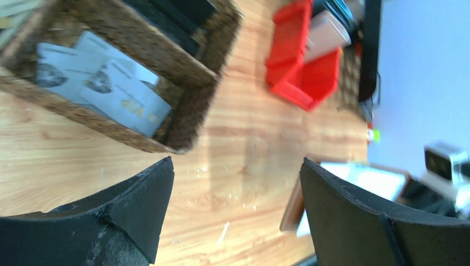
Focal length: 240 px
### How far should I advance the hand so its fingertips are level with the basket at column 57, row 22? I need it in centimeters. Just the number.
15.1

